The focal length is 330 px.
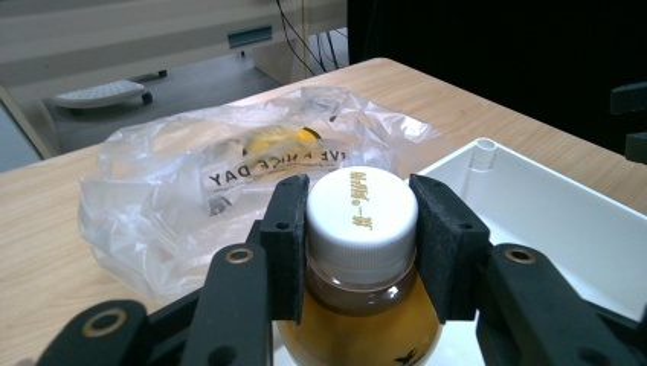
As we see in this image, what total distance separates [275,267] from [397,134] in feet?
0.947

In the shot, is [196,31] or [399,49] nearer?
[196,31]

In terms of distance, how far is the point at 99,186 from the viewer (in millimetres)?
241

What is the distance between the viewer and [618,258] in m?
0.251

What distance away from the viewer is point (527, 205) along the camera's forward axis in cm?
29.2

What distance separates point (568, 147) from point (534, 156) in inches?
2.31

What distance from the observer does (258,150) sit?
36.9cm

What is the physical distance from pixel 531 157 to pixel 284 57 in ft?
5.201

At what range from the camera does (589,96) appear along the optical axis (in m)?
1.059

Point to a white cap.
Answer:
[362,209]

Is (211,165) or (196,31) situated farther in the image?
(196,31)

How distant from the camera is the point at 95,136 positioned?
60.11 inches

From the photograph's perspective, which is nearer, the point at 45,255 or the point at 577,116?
the point at 45,255

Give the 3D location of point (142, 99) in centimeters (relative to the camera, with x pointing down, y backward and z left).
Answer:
(-45.1, -177.8, 97.9)

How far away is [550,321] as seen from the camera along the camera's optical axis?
0.165 ft

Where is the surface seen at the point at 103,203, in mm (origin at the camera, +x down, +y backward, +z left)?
(15, -239, 160)

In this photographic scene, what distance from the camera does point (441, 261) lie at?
76 millimetres

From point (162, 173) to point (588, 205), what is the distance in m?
0.340
